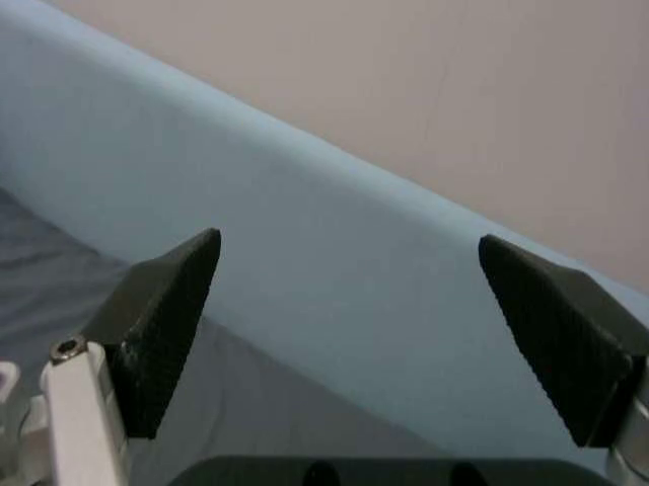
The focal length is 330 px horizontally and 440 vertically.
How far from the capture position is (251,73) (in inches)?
31.71

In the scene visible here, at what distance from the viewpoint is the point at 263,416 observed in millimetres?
620

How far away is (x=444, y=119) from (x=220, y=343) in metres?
0.629

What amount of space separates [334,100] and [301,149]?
0.657ft

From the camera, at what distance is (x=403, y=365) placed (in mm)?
698

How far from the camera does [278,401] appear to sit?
67.6 cm

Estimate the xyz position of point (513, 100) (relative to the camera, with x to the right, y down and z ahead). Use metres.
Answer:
(0.412, -0.232, 0.700)

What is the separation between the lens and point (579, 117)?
67.8 cm

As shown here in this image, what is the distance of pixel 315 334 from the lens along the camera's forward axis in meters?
0.735

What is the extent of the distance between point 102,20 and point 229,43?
1.159ft

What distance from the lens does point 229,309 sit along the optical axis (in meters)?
0.771

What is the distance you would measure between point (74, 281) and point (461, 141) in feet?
2.867

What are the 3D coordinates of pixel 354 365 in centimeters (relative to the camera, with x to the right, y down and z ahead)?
(7.3, 20.1, 73.6)

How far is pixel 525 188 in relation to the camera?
2.413ft

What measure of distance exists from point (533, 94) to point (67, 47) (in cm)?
97.2

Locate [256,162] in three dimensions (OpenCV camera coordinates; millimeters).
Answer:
(-130, -123, 654)

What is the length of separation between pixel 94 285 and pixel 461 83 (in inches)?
33.93

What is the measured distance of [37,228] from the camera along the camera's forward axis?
797mm
